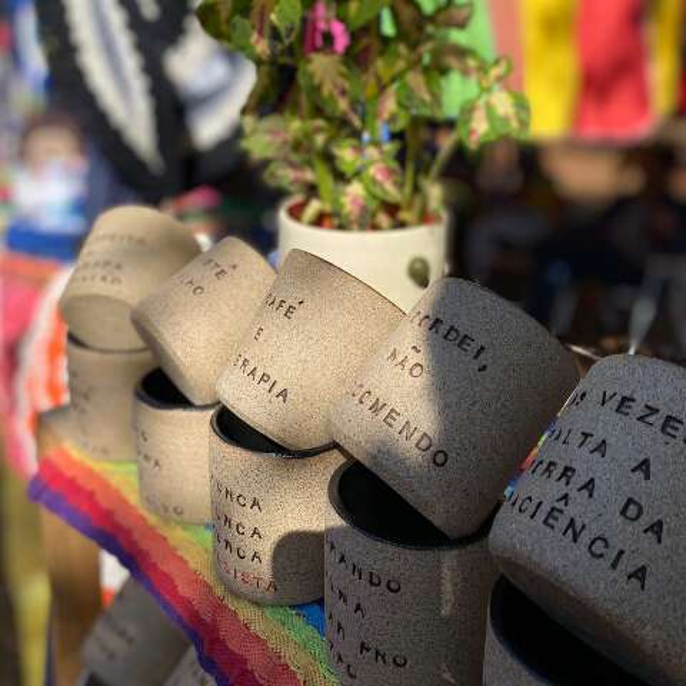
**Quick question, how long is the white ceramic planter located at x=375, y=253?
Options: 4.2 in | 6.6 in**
4.2 in

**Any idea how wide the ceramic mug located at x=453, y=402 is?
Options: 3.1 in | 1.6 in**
3.1 in

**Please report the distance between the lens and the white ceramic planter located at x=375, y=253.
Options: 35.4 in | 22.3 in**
35.4 in

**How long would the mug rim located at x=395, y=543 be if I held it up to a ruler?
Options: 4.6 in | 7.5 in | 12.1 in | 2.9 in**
2.9 in

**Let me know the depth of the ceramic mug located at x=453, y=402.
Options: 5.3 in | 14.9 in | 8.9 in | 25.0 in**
25.0 in

